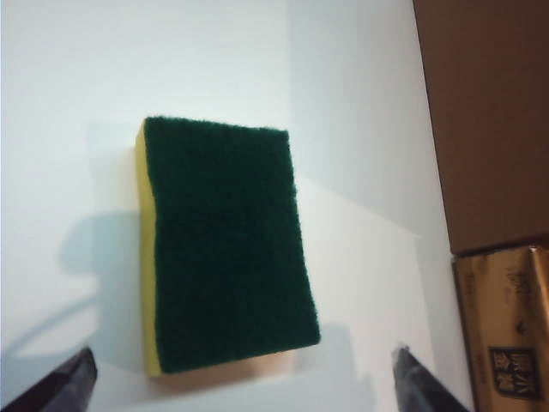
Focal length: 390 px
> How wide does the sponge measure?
71 millimeters
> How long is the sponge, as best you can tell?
101 millimeters
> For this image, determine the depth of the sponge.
157 millimeters
